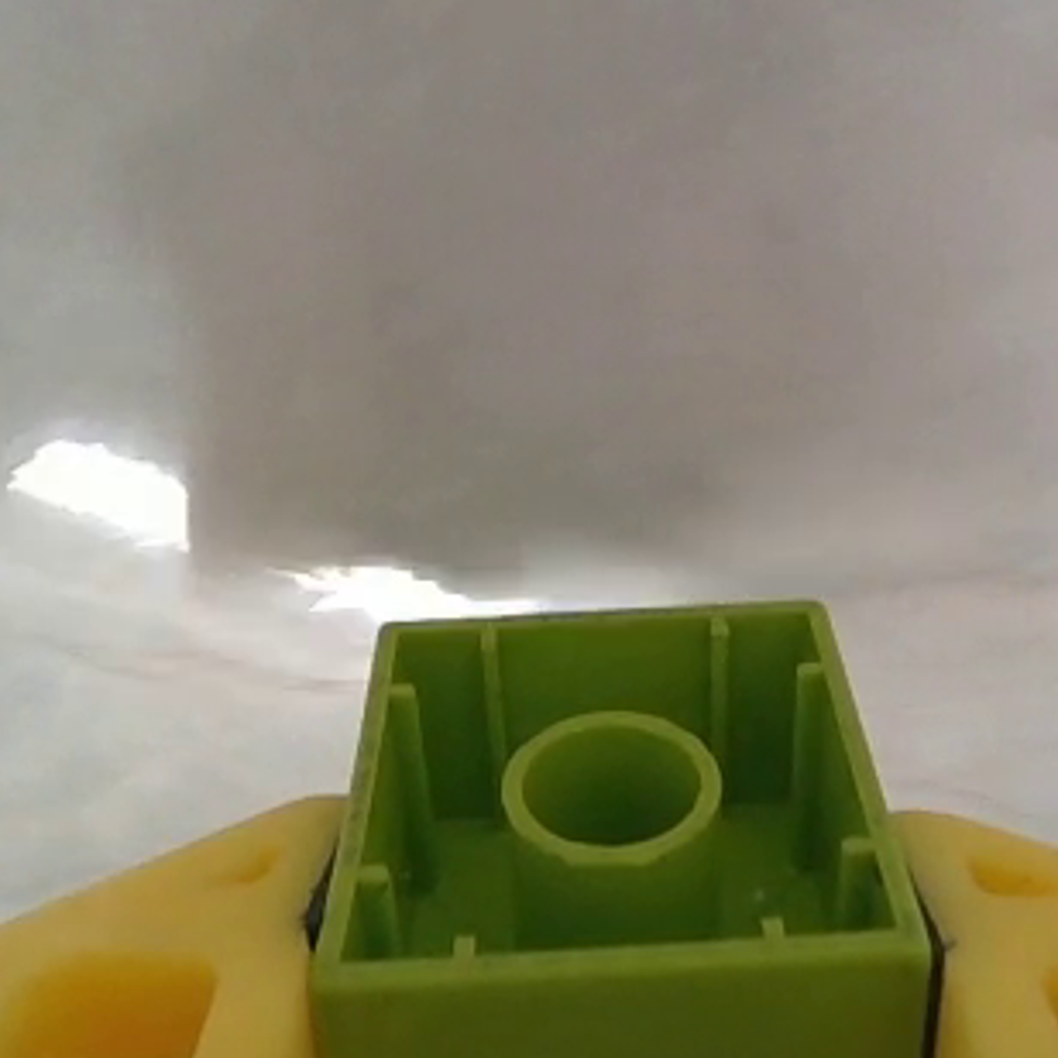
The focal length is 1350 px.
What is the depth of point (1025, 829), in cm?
13.6
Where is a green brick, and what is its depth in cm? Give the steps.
Location: (620, 966)
Edge pixels: (327, 915), (911, 892)
Span in pixels = sqrt((911 - 327)^2 + (915 - 892)^2) = 584 px
Physical span: about 3.2 cm
Distance from the camera = focal length * physical span / span in pixels = 1350 * 3.2 / 584 = 7.4 cm
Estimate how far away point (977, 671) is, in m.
0.128
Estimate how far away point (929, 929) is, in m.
0.072
